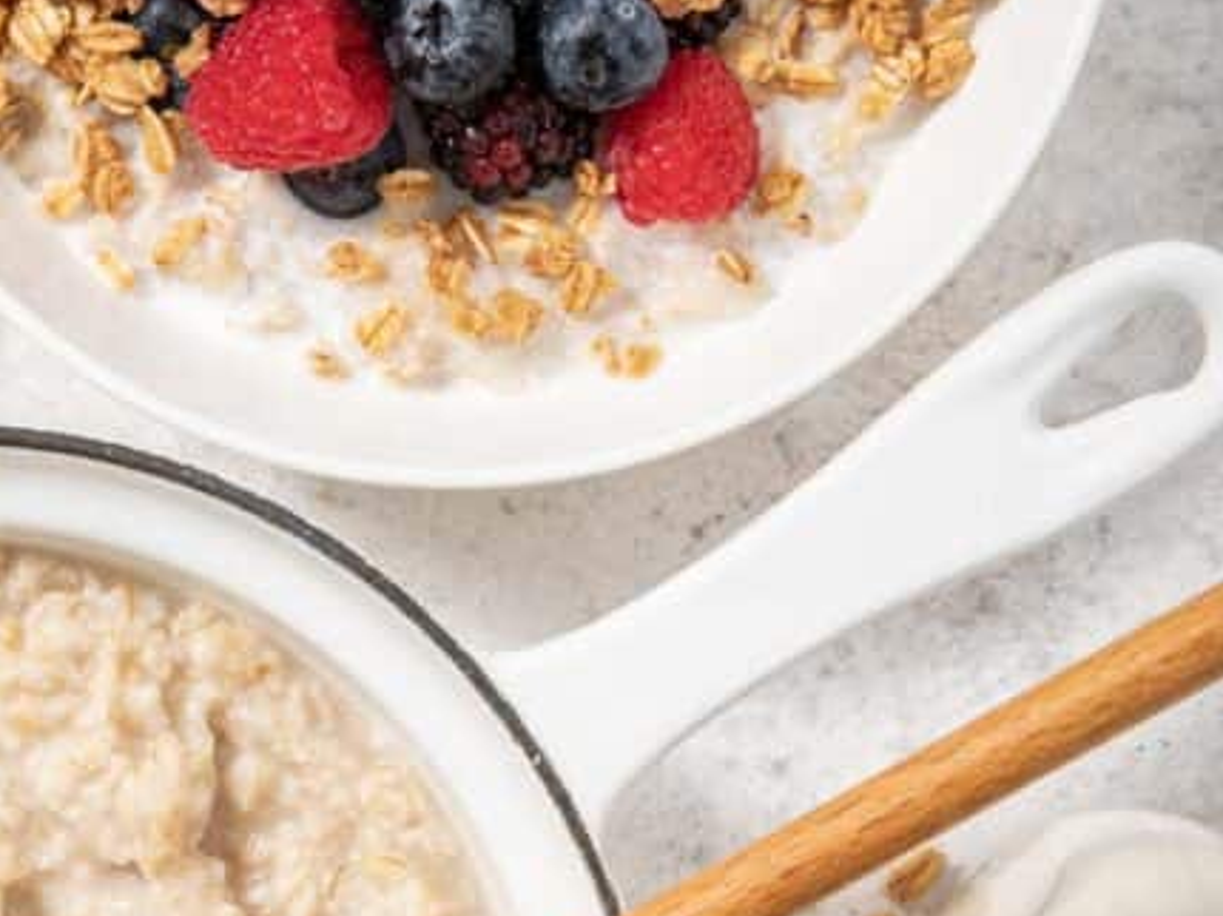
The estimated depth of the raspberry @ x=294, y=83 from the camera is 50.4 centimeters.
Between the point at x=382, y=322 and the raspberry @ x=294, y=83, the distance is 4.0 centimeters.
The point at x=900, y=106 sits 53.9 centimeters from the camera.
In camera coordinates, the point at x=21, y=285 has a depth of 52.5 centimeters.
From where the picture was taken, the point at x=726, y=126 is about 52.3 centimeters away.
